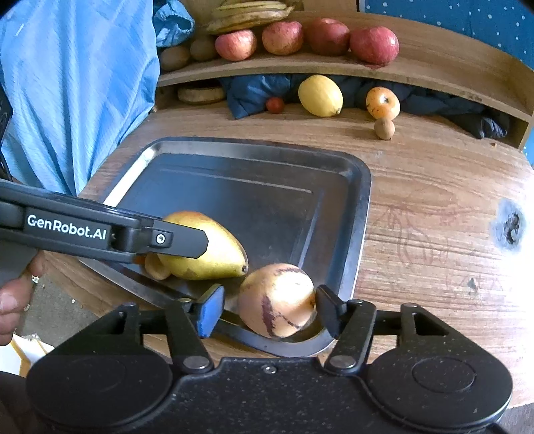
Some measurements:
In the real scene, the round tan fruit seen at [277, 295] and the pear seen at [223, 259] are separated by 6.5 cm, point to point.
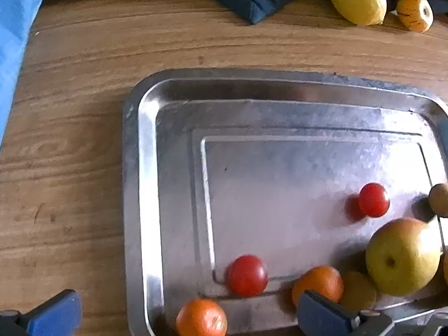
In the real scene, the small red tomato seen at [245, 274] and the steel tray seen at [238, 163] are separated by 7.9 cm, point to point.
